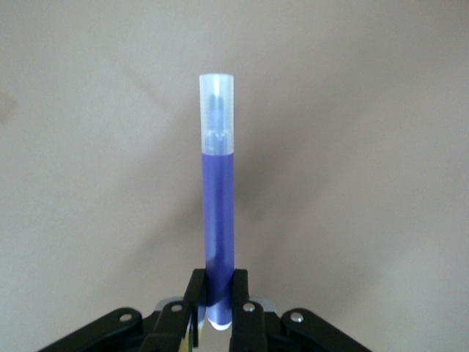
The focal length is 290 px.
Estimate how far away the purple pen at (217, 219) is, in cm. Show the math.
True span ≈ 13.5 cm
Endpoints: (216, 74), (218, 329)
Span in pixels = √((218 − 216)² + (329 − 74)²) = 255 px
Distance = focal length × true span / span in pixels = 290 × 13.5 / 255 = 15.4 cm
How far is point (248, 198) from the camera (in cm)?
28.9
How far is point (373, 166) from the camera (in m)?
0.302
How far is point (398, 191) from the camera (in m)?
0.314
